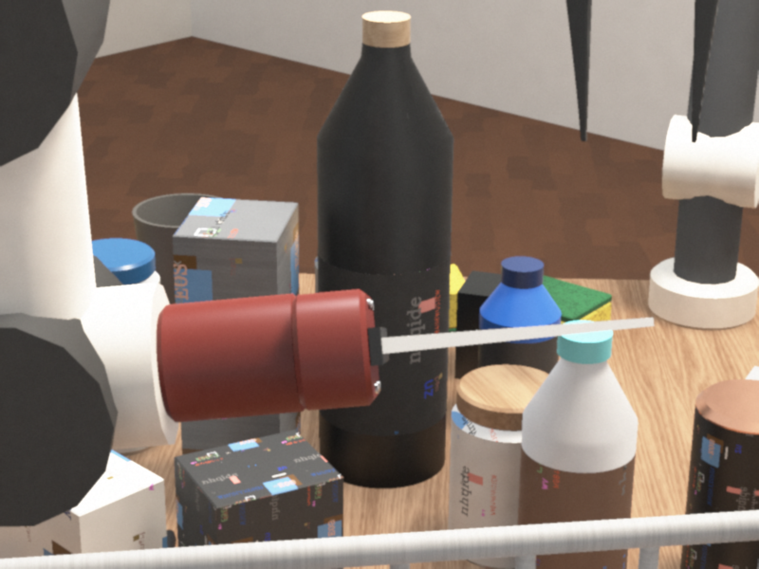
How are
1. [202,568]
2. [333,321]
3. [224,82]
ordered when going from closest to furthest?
[202,568] → [333,321] → [224,82]

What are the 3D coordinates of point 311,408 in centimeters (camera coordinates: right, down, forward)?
(-3.0, 5.5, 71.5)

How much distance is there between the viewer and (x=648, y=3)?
3.924m

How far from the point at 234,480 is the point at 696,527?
0.337m

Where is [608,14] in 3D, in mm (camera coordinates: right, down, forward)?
(574, -676, 4012)

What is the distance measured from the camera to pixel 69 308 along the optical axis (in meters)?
0.727

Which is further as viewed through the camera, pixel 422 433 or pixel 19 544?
pixel 422 433

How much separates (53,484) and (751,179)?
72.4cm

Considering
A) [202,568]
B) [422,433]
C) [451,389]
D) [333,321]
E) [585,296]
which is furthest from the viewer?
[585,296]

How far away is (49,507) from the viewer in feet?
2.399

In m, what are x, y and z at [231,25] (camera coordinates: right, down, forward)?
(-0.457, -0.803, 4.958)

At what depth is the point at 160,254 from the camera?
124.1cm

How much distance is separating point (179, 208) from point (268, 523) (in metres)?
0.469

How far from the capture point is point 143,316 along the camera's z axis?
0.735m

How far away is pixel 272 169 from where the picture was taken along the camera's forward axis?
3.847 meters

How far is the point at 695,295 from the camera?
1312mm

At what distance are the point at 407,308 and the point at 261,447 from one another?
15.3 cm

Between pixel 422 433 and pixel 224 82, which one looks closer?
pixel 422 433

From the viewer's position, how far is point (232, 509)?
872 millimetres

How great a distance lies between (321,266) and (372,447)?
0.126m

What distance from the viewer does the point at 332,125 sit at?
100.9 cm

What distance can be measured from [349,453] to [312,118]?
3.233 metres

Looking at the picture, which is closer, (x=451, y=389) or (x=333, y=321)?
(x=333, y=321)
